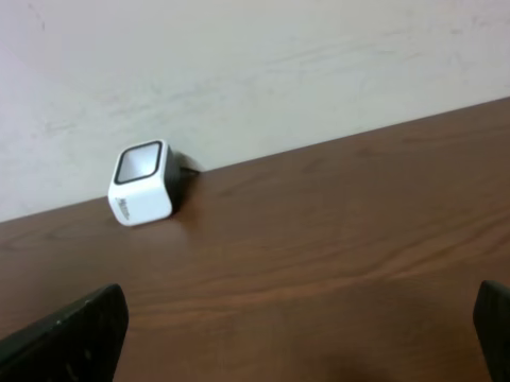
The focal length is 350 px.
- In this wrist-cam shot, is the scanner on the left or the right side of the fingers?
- Left, that's it.
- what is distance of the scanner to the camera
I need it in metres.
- Roughly 0.483 m from the viewpoint.
